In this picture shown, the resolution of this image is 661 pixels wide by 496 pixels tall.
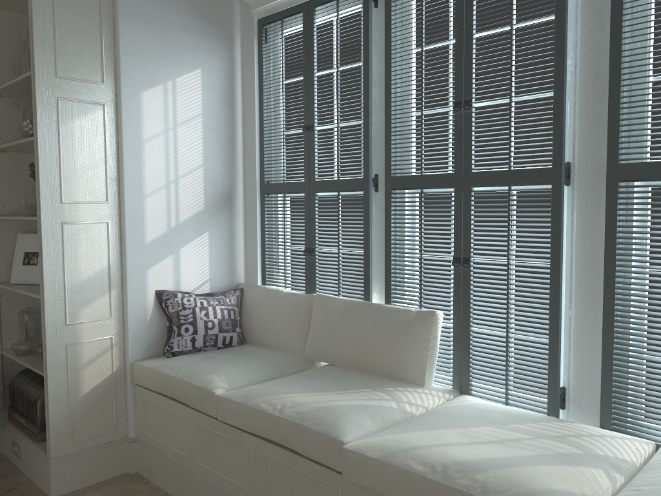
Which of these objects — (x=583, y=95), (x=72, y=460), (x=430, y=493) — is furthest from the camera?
(x=72, y=460)

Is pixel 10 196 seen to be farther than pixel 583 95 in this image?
Yes

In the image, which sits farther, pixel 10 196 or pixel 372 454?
pixel 10 196

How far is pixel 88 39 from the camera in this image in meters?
2.88

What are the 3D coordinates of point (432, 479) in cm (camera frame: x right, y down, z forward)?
(31, 70, 172)

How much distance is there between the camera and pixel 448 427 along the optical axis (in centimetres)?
205

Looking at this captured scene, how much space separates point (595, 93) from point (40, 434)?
310cm

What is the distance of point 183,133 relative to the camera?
10.7ft

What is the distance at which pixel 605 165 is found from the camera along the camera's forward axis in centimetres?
211

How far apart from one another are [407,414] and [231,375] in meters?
0.89

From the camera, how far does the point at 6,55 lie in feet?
11.3

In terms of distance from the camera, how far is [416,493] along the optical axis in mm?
1755

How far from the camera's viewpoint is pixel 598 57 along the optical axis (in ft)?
6.91

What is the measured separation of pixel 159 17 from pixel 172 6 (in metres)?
0.11

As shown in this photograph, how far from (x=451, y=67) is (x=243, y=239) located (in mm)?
1695

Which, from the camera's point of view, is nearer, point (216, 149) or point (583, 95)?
point (583, 95)

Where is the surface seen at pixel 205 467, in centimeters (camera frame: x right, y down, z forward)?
(-58, 101, 264)

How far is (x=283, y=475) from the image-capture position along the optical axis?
7.39 feet

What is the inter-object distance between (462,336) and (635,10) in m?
1.41

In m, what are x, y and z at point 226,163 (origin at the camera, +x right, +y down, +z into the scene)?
(-0.63, -0.51, 3.46)

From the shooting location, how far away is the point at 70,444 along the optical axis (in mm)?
2898

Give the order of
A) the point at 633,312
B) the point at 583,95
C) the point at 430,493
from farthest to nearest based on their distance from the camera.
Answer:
1. the point at 583,95
2. the point at 633,312
3. the point at 430,493

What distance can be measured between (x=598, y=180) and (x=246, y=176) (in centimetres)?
209
